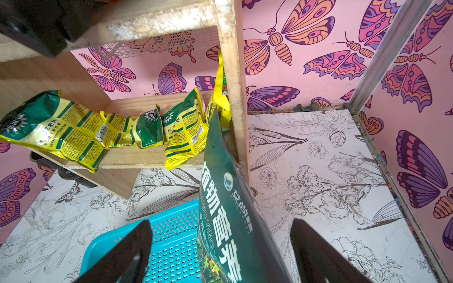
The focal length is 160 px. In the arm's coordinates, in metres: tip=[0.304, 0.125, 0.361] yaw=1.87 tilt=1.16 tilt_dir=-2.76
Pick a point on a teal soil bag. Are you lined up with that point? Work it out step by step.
Teal soil bag: pixel (239, 255)
Going straight down, the gripper lands at: (237, 247)
Error right in the picture ≈ 0.002 m
Error up in the picture ≈ -0.006 m
Picture right, in the arm's axes = (cos(yaw), sin(yaw)) = (cos(1.87), sin(1.87)) = (-0.295, 0.956)
Picture up, in the arm's axes = (-sin(yaw), cos(yaw)) = (-0.956, -0.295)
Move = error right × picture right + error up × picture up = 0.002 × (-0.295, 0.956) + (-0.006) × (-0.956, -0.295) = (0.005, 0.004) m
Target = tip + move = (0.304, 0.125) + (0.005, 0.004) = (0.309, 0.129) m
Distance to move = √(0.005² + 0.004²) = 0.006 m
Lined up (within 0.02 m)? 0.006 < 0.02, so yes
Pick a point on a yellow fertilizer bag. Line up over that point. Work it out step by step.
Yellow fertilizer bag: pixel (52, 125)
Going straight down, the gripper lands at: (237, 247)
Error right in the picture ≈ -0.316 m
Error up in the picture ≈ 0.171 m
Picture right, in the arm's axes = (cos(yaw), sin(yaw)) = (cos(1.87), sin(1.87)) = (-0.295, 0.956)
Picture up, in the arm's axes = (-sin(yaw), cos(yaw)) = (-0.956, -0.295)
Move = error right × picture right + error up × picture up = -0.316 × (-0.295, 0.956) + 0.171 × (-0.956, -0.295) = (-0.070, -0.353) m
Target = tip + move = (0.304, 0.125) + (-0.070, -0.353) = (0.234, -0.228) m
Distance to move = √((-0.070)² + (-0.353)²) = 0.360 m
Lined up before the move (within 0.02 m)? 0.360 ≥ 0.02, so no
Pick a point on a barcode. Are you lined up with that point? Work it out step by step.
Barcode: pixel (194, 139)
Going straight down, the gripper lands at: (237, 247)
Error right in the picture ≈ -0.071 m
Error up in the picture ≈ 0.155 m
Picture right, in the arm's axes = (cos(yaw), sin(yaw)) = (cos(1.87), sin(1.87)) = (-0.295, 0.956)
Picture up, in the arm's axes = (-sin(yaw), cos(yaw)) = (-0.956, -0.295)
Move = error right × picture right + error up × picture up = -0.071 × (-0.295, 0.956) + 0.155 × (-0.956, -0.295) = (-0.127, -0.114) m
Target = tip + move = (0.304, 0.125) + (-0.127, -0.114) = (0.177, 0.011) m
Distance to move = √((-0.127)² + (-0.114)²) = 0.171 m
Lined up (within 0.02 m)? 0.171 ≥ 0.02, so no
